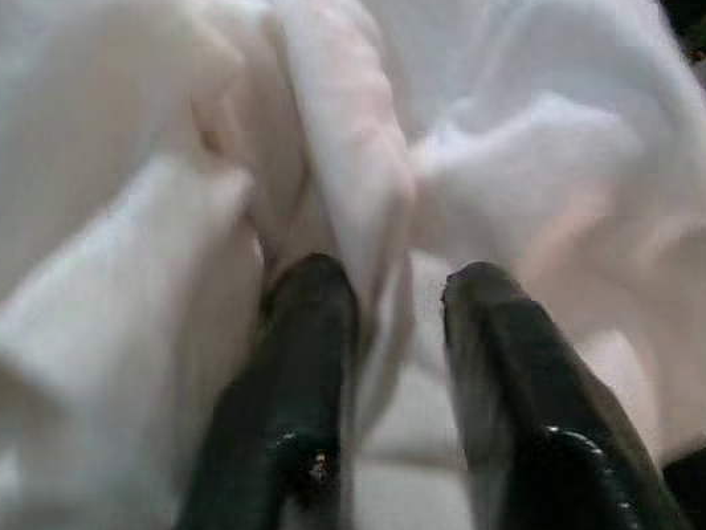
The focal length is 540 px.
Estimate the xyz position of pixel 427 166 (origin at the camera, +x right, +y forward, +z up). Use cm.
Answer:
(1.4, 10.3, 1.9)

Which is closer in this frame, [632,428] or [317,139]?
[632,428]

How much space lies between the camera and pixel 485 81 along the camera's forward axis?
0.106m

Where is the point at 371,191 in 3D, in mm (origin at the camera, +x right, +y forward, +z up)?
(3, 91, 12)

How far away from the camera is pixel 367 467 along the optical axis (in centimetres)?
9.2

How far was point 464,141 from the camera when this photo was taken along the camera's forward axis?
0.343ft

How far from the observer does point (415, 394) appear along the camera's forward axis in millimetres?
95

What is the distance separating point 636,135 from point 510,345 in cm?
4.9

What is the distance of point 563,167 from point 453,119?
0.026m

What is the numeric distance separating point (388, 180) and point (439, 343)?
0.031 metres

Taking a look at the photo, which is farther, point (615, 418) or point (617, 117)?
point (617, 117)

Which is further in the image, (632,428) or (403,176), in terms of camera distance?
(403,176)

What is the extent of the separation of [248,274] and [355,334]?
0.075 ft

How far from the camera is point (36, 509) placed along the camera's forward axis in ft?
0.239

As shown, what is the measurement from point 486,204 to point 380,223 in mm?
22

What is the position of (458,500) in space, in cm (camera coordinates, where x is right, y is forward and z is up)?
(1.8, 8.9, -3.9)

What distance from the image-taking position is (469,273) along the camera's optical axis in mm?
88

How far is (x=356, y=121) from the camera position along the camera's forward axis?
0.304 feet

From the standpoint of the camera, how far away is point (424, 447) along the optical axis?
3.62 inches

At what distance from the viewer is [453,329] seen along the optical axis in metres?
0.084

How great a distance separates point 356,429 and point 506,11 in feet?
0.266
